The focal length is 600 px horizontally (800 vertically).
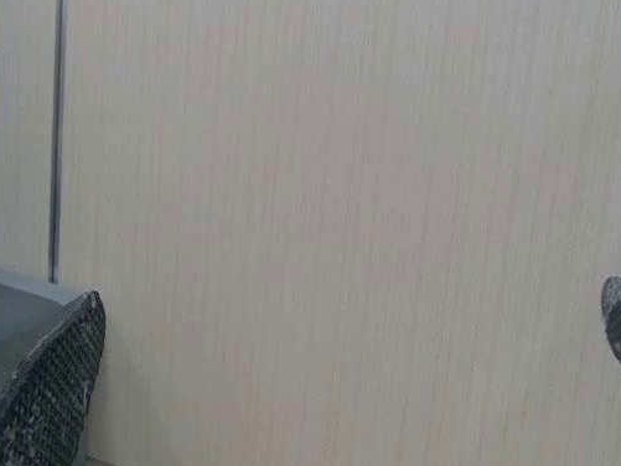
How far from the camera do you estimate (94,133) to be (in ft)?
3.890

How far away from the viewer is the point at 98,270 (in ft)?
3.985

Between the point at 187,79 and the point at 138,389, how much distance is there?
47.5 centimetres

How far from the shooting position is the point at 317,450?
111.9 cm

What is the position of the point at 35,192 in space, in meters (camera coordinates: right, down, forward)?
(-0.564, -0.060, 1.237)

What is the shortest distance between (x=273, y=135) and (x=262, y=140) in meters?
0.022

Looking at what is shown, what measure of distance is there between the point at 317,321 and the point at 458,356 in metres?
0.250

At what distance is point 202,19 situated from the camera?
1.105 meters

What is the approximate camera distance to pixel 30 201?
124.2 cm

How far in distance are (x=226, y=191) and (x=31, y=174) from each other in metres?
0.430

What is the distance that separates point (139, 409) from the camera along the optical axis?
121.9cm

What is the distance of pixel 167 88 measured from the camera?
1.136 metres

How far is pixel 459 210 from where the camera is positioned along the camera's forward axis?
1010 mm

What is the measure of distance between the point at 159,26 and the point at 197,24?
7.7cm

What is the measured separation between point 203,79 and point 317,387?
469 millimetres

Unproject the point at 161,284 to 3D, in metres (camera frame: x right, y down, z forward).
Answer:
(-0.291, 0.078, 1.177)

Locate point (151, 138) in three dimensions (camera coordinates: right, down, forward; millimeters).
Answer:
(-301, -132, 1154)

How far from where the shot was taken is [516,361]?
1004 millimetres
